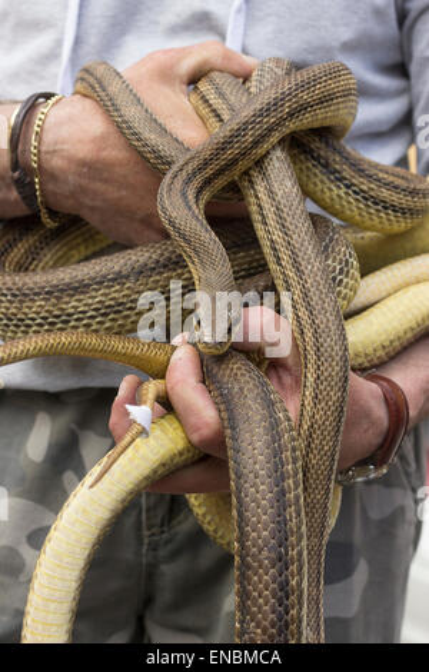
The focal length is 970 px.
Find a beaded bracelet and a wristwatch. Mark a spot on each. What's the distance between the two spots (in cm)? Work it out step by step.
Beaded bracelet: pixel (35, 163), depth ≈ 52.8 cm
Wristwatch: pixel (389, 441), depth ≈ 51.5 cm
Difference across the image ≈ 24.2 cm
Depth difference = 52.8 - 51.5 = 1.3 cm
Total distance = √(difference across the image² + depth difference²) = √(24.2² + 1.3²) = 24.2 cm
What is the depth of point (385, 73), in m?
0.599
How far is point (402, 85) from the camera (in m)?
0.600
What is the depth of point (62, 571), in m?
0.432
